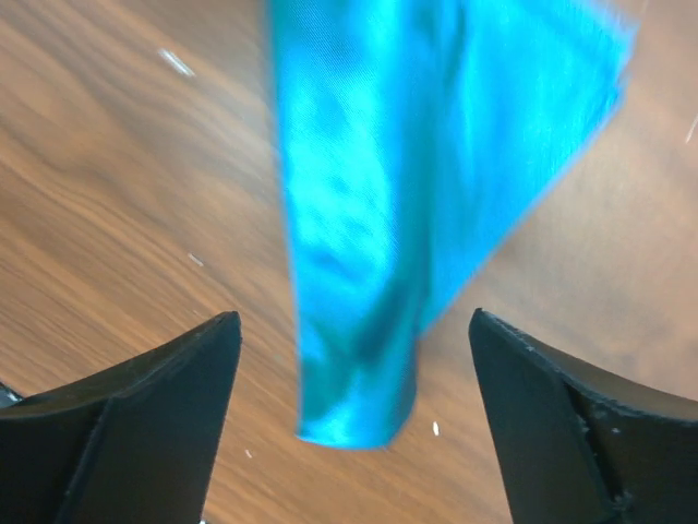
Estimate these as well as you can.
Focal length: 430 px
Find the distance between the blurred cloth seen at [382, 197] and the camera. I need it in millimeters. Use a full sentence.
The distance between the lens and the blurred cloth seen at [382, 197] is 174 mm.

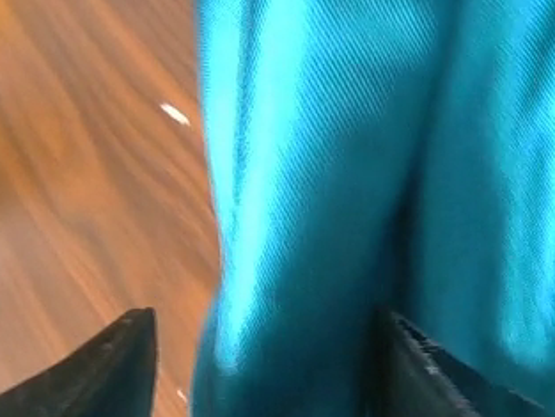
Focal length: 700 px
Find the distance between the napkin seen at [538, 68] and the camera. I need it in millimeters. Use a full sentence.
The distance between the lens and the napkin seen at [538, 68] is 116 mm.

